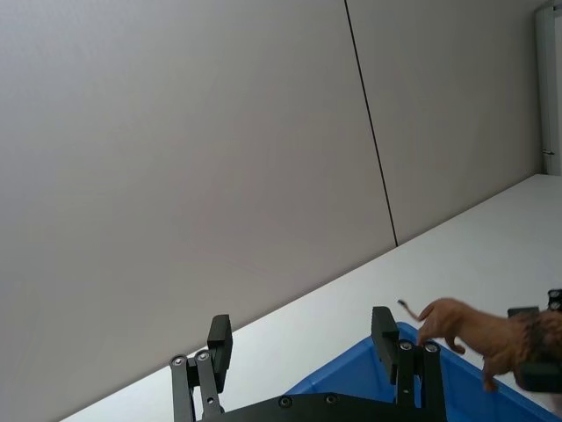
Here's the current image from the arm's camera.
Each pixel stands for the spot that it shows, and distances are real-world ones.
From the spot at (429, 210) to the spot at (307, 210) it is 0.29 m.
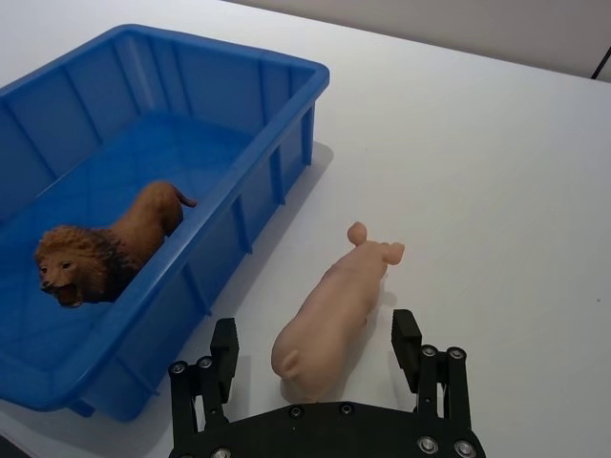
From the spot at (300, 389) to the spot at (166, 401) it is 0.07 m.
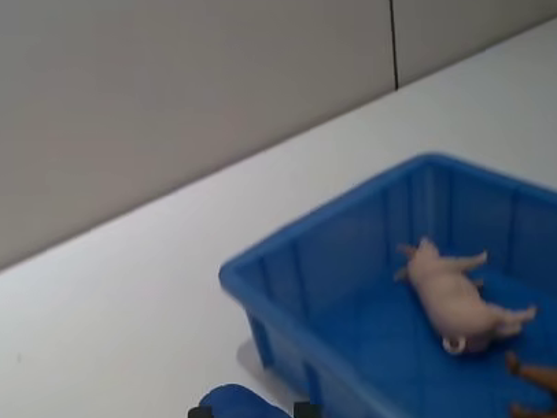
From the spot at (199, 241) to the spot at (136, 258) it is 0.06 m.
